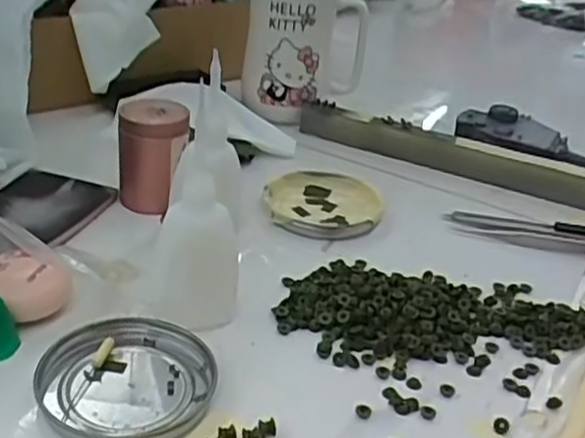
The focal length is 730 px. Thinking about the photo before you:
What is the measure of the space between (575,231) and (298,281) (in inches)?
7.94

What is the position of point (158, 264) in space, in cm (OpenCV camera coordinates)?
(-6.6, 2.2, 35.5)

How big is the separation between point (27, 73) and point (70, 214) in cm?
12.8

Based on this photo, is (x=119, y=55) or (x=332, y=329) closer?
(x=332, y=329)

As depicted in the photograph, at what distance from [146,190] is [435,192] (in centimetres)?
21.3

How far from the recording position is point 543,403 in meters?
0.351

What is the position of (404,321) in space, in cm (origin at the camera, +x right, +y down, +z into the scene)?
(5.8, 5.3, 37.9)

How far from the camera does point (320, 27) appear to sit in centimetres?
58.9

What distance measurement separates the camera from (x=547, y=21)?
42.40 inches

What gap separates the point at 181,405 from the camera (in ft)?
1.059

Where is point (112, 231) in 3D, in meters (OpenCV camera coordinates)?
(-0.113, 0.008, 0.454)

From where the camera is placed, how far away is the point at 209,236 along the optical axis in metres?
0.356

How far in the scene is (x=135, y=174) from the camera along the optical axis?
18.35 inches

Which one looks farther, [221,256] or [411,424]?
[221,256]

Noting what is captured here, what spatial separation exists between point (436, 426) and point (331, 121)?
322 millimetres

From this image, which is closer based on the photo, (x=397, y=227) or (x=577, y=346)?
(x=577, y=346)

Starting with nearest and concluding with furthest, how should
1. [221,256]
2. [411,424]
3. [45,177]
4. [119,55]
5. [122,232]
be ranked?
[411,424], [221,256], [122,232], [45,177], [119,55]

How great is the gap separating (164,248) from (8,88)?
229 mm

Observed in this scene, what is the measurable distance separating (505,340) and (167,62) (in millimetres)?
382

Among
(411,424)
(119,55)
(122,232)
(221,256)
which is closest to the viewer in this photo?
(411,424)

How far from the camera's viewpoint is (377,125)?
577 millimetres

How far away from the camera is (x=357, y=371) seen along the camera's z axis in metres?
0.358

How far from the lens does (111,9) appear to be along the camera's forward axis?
0.576 meters
